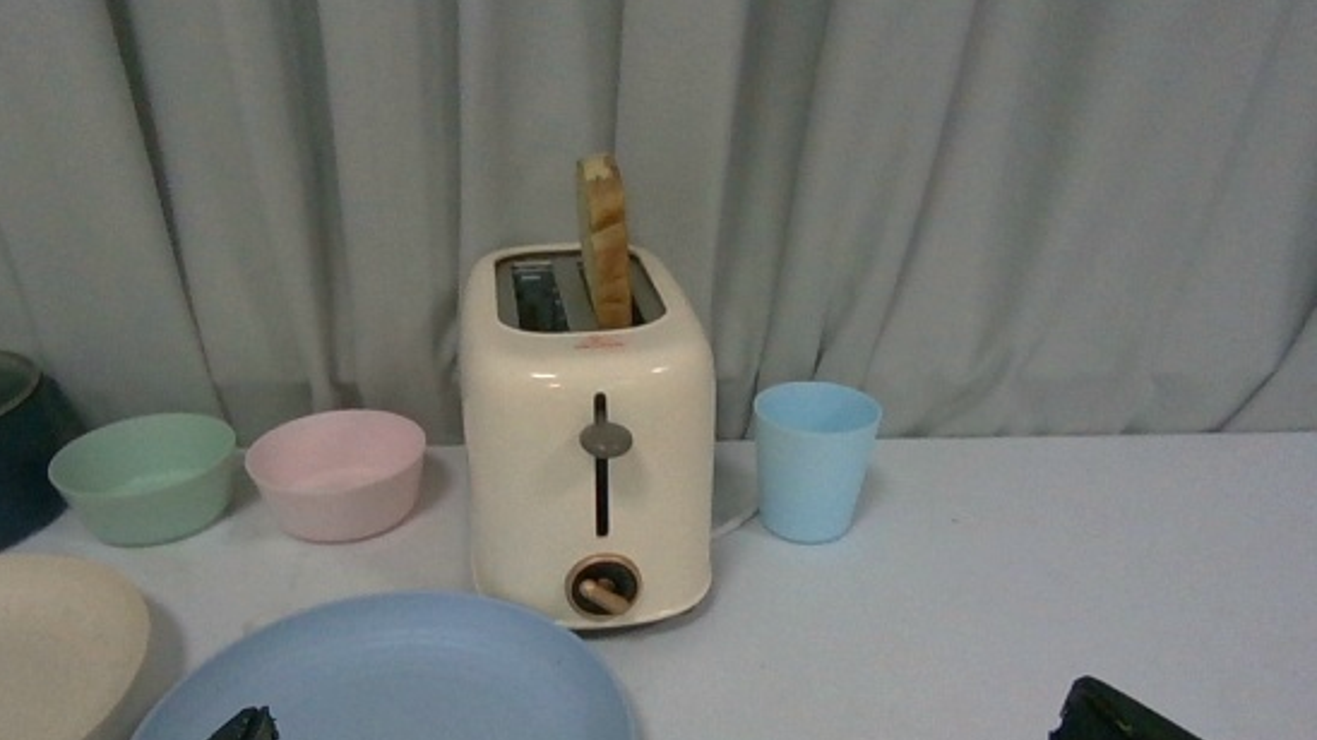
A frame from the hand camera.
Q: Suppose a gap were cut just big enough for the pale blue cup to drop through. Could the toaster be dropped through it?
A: No
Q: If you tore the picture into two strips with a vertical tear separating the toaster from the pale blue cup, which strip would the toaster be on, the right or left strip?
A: Left
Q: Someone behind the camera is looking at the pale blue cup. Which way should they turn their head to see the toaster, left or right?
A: Left
